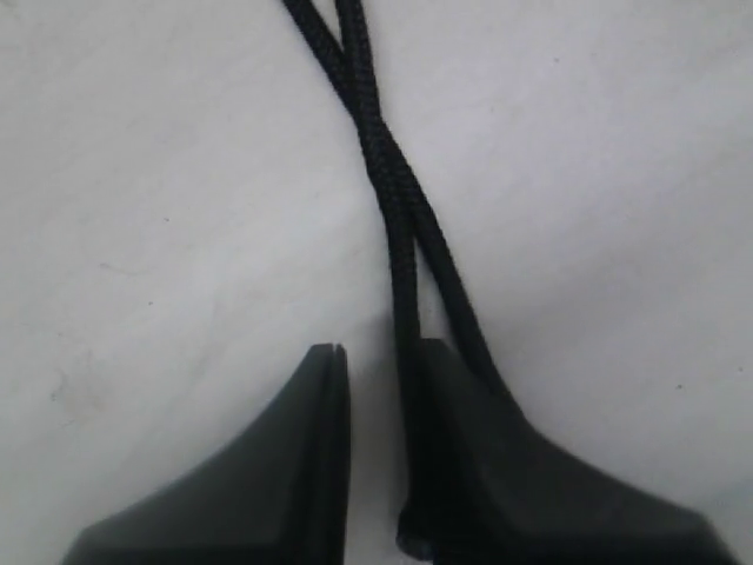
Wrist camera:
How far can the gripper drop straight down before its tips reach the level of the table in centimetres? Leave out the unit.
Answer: 2.7
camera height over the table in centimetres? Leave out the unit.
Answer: 14.6
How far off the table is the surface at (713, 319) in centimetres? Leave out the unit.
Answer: 0.0
